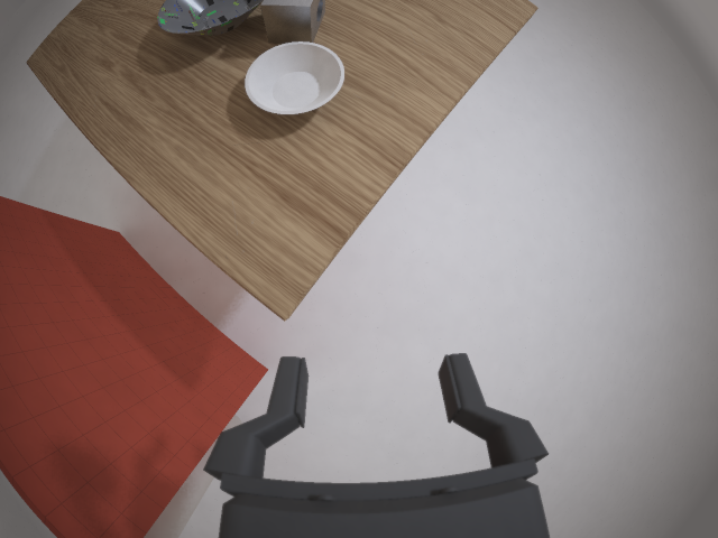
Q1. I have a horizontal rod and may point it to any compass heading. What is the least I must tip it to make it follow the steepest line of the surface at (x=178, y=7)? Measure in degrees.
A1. 49°

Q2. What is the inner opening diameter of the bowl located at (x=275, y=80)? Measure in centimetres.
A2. 8.0cm

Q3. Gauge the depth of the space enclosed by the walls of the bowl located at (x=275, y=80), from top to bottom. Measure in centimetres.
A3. 2.2cm

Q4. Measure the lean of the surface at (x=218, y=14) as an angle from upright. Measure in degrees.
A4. 90°

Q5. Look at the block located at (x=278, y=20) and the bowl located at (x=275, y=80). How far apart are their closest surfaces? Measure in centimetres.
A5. 1.9cm

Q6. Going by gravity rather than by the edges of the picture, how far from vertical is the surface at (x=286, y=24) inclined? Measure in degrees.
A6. 0°

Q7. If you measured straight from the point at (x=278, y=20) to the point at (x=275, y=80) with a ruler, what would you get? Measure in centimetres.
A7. 6.3cm

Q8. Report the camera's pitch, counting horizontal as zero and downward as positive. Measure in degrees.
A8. 84°

